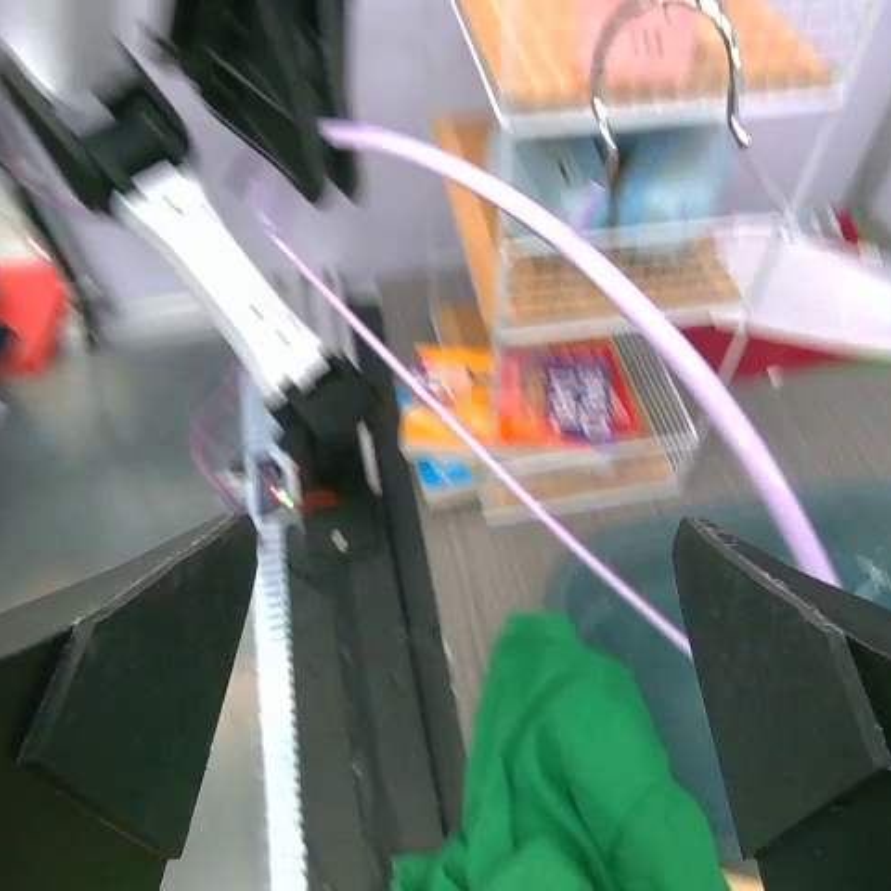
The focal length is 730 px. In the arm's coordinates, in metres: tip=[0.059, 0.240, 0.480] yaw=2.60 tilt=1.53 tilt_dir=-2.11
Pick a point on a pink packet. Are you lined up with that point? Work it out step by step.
Pink packet: pixel (650, 51)
Going straight down, the gripper lands at: (467, 859)
Error right in the image ≈ 0.091 m
Error up in the image ≈ 0.309 m
Image right, in the arm's axes = (cos(yaw), sin(yaw)) = (cos(2.60), sin(2.60)) = (-0.857, 0.516)
Image up, in the arm's axes = (-sin(yaw), cos(yaw)) = (-0.516, -0.857)
Move = error right × image right + error up × image up = 0.091 × (-0.857, 0.516) + 0.309 × (-0.516, -0.857) = (-0.237, -0.218) m
New position = tip + move = (0.059, 0.240) + (-0.237, -0.218) = (-0.178, 0.022) m
Distance to move = √((-0.237)² + (-0.218)²) = 0.322 m
Lined up (within 0.02 m)? 0.322 ≥ 0.02, so no
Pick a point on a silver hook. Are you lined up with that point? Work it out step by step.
Silver hook: pixel (602, 110)
Going straight down, the gripper lands at: (467, 859)
Error right in the image ≈ 0.068 m
Error up in the image ≈ 0.296 m
Image right, in the arm's axes = (cos(yaw), sin(yaw)) = (cos(2.60), sin(2.60)) = (-0.857, 0.516)
Image up, in the arm's axes = (-sin(yaw), cos(yaw)) = (-0.516, -0.857)
Move = error right × image right + error up × image up = 0.068 × (-0.857, 0.516) + 0.296 × (-0.516, -0.857) = (-0.211, -0.219) m
New position = tip + move = (0.059, 0.240) + (-0.211, -0.219) = (-0.152, 0.021) m
Distance to move = √((-0.211)² + (-0.219)²) = 0.304 m
Lined up (within 0.02 m)? 0.304 ≥ 0.02, so no
